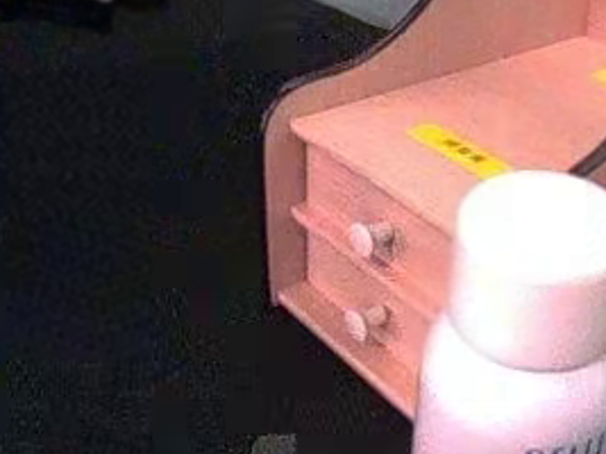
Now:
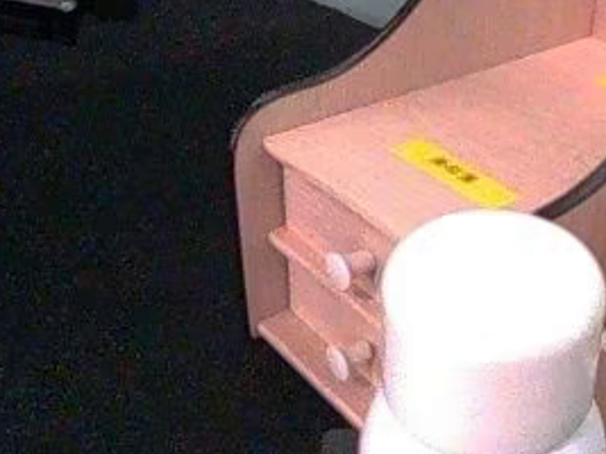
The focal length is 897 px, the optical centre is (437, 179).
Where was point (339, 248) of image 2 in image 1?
[361, 220]
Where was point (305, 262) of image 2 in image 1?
[325, 234]
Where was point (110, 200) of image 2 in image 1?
[130, 182]
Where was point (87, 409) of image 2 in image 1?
[123, 368]
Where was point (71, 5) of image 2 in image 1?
out of view
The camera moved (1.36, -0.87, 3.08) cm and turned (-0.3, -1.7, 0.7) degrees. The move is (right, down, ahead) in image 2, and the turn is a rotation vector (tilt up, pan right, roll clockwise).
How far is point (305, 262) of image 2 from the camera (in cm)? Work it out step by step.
Match in image 1: (325, 234)
Lens distortion: small
Corrected for the turn = (325, 234) rotated by (0.3, 1.7, -0.7) degrees = (353, 230)
Shift in x = 353 - 305 = 48 px
Pixels from centre = 353 - 437 = -84 px
Depth = (focal length * move right - pixels from centre * move ahead) / shift = (897 * 1.36 - (-84) * 3.08) / 48 = (1219.92 - (-258.72)) / 48 = 1478.64 / 48 = 30.8 cm
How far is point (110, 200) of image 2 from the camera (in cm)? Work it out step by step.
Match in image 1: (130, 182)
Lens distortion: small
Corrected for the turn = (130, 182) rotated by (0.3, 1.7, -0.7) degrees = (159, 181)
Shift in x = 159 - 110 = 49 px
Pixels from centre = 159 - 437 = -278 px
Depth = (focal length * move right - pixels from centre * move ahead) / shift = (897 * 1.36 - (-278) * 3.08) / 49 = (1219.92 - (-856.24)) / 49 = 2076.16 / 49 = 42.4 cm
